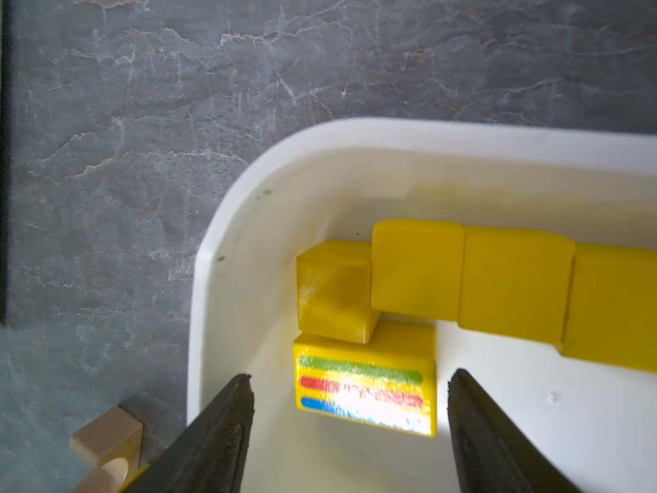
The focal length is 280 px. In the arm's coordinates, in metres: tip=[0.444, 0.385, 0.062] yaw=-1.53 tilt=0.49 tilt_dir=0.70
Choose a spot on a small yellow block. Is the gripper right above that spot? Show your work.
Small yellow block: at (518, 262)
Where the gripper would land: (357, 377)
Error right in the image ≈ 0.052 m
Error up in the image ≈ 0.044 m
Image right, in the arm's axes = (cos(yaw), sin(yaw)) = (cos(-1.53), sin(-1.53)) = (0.041, -0.999)
Image up, in the arm's axes = (-sin(yaw), cos(yaw)) = (0.999, 0.041)
Move = error right · image right + error up · image up = 0.052 · (0.041, -0.999) + 0.044 · (0.999, 0.041) = (0.046, -0.050) m
Goal = tip + move = (0.444, 0.385) + (0.046, -0.050) = (0.490, 0.335) m
Distance to move = √(0.046² + (-0.050)²) = 0.068 m
Lined up (within 0.02 m)? 0.068 ≥ 0.02, so no
